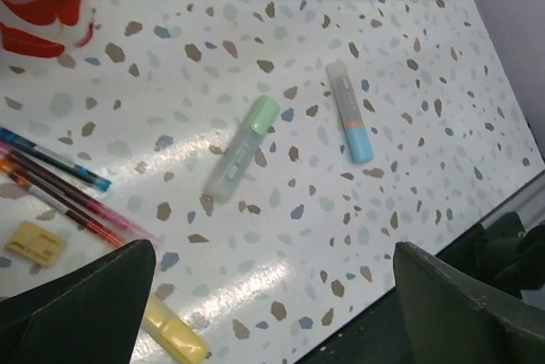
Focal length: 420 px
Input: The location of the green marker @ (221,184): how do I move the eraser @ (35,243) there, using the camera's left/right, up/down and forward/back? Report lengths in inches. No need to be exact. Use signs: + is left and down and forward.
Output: -5, -2, 3
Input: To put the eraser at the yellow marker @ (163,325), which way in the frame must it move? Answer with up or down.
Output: down
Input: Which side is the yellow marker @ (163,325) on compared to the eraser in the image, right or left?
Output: right
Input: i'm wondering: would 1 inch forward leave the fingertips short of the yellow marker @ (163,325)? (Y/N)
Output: Y
